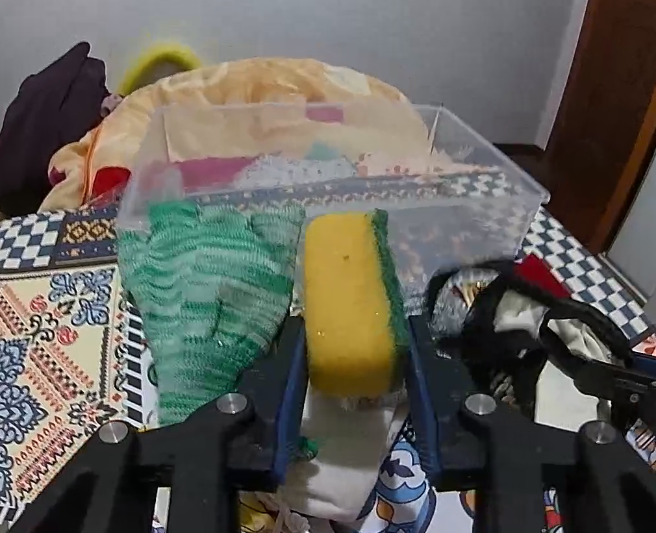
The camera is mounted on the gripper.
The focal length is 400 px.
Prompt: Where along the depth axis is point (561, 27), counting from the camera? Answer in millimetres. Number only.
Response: 1683

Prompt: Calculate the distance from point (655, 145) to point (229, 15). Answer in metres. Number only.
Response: 1.629

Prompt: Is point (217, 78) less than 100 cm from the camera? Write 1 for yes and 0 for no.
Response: 1

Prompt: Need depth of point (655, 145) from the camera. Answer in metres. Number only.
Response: 0.972

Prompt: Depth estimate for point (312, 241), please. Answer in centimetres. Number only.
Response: 13.2

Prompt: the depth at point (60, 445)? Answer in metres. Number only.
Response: 0.155

